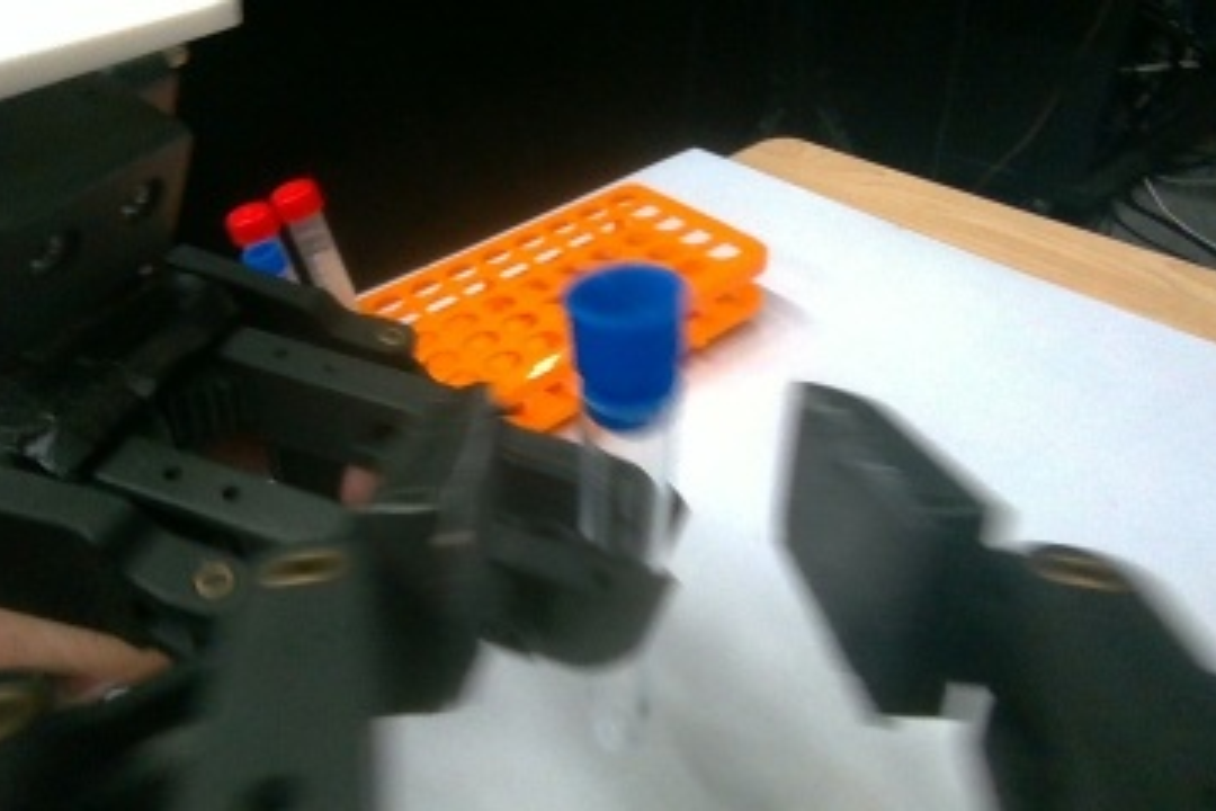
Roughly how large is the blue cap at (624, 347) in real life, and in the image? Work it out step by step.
True size ~ 1.8 cm
Edge pixels: (624, 265), (624, 427)
Size in pixels = 427 - 265 = 162 px
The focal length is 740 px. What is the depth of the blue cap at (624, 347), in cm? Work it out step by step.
Distance from the camera = focal length * true size / size in pixels = 740 * 1.8 / 162 = 8.2 cm
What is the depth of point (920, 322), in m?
0.387
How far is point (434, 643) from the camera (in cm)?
9.6
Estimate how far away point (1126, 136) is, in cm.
147.6
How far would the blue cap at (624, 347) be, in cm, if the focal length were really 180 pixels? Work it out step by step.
Distance from the camera = focal length * true size / size in pixels = 180 * 1.8 / 162 = 2.0 cm
